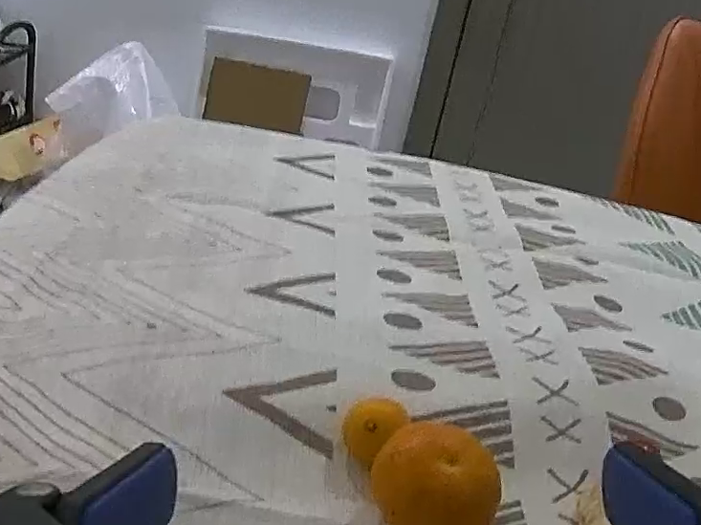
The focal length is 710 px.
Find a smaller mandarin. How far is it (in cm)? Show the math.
Location: (374, 428)
Opposite edges: (347, 451), (391, 398)
Apparent span = √((391 - 347)² + (451 - 398)²) = 69 px
Actual span ≈ 2.4 cm
Distance = focal length · actual span / apparent span = 710 · 2.4 / 69 = 24.7 cm
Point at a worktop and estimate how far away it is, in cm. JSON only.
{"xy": [95, 295], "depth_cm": 29.7}
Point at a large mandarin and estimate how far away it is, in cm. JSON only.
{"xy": [436, 483], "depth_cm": 21.1}
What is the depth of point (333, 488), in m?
0.236
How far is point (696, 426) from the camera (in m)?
0.306
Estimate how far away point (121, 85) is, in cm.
145.5
